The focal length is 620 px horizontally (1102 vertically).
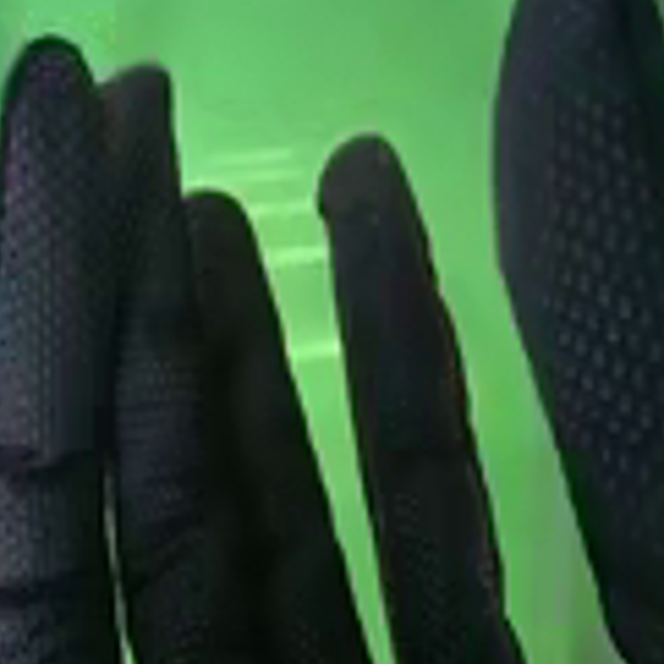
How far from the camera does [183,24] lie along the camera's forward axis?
111.4 centimetres

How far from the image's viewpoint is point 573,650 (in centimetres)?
147.1

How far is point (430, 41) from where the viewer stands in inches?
47.24

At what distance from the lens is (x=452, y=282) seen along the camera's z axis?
4.190 ft

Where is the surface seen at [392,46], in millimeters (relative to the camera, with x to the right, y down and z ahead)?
(111, -302, 1184)

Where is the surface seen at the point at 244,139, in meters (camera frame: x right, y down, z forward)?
(-0.166, -0.201, 1.157)

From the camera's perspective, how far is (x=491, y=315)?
1.31m

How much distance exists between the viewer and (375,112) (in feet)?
3.92

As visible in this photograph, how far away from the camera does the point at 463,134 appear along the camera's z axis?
1242mm

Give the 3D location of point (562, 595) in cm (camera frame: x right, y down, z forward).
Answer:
(52.7, 34.2, 144.6)

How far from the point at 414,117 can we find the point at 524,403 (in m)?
0.43

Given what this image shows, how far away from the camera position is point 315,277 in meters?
1.22

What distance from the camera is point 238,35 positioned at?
1.13 m
